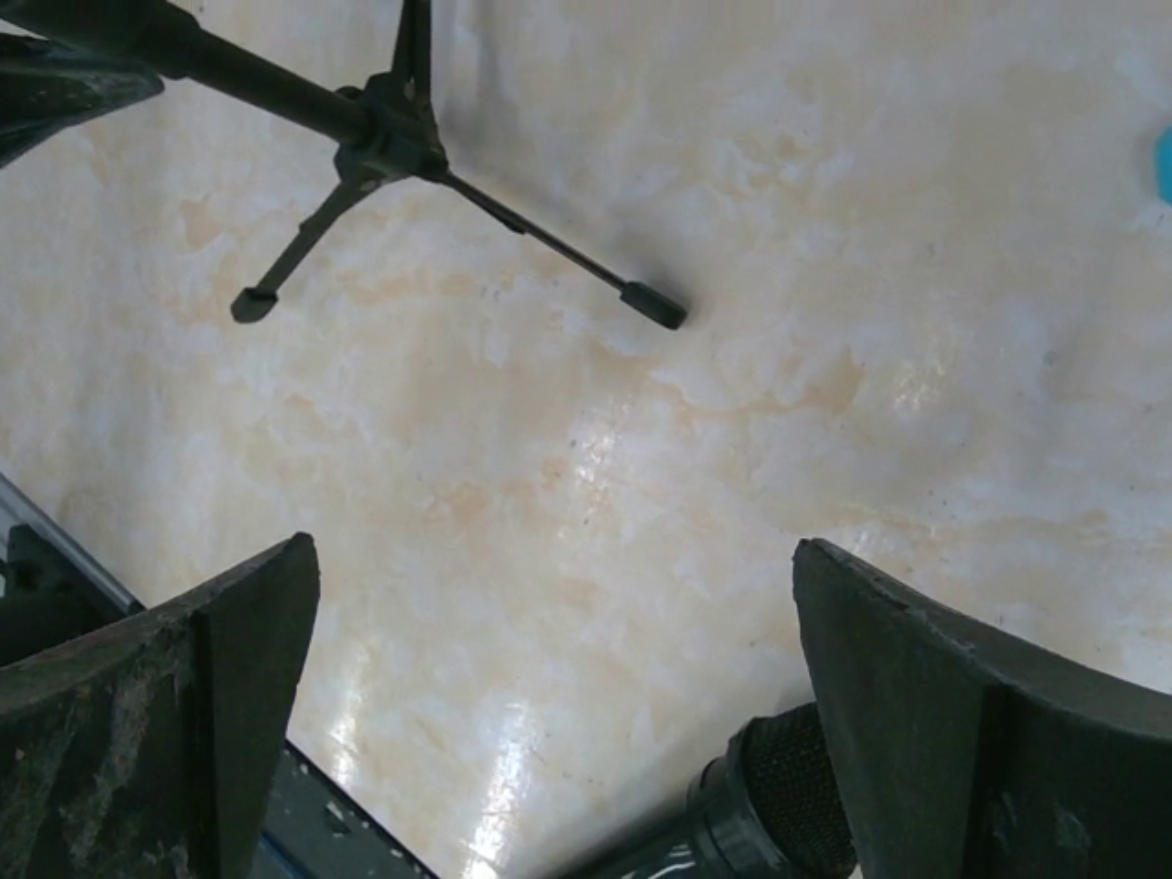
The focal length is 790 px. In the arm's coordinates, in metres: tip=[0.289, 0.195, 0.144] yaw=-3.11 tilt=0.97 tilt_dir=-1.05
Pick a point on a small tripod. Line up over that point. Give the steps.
Small tripod: at (378, 118)
Going straight down, the gripper lands at: (784, 490)
Gap right in the image ≈ -0.114 m
Gap up in the image ≈ 0.121 m
Image right, in the arm's axes = (cos(yaw), sin(yaw)) = (cos(-3.11), sin(-3.11)) = (-1.000, -0.032)
Image up, in the arm's axes = (-sin(yaw), cos(yaw)) = (0.032, -1.000)
Move = gap right × image right + gap up × image up = -0.114 × (-1.000, -0.032) + 0.121 × (0.032, -1.000) = (0.118, -0.117) m
New position = tip + move = (0.289, 0.195) + (0.118, -0.117) = (0.407, 0.078) m
Length of the move = √(0.118² + (-0.117)²) = 0.166 m
Already lined up (within 0.02 m)? 0.166 ≥ 0.02, so no
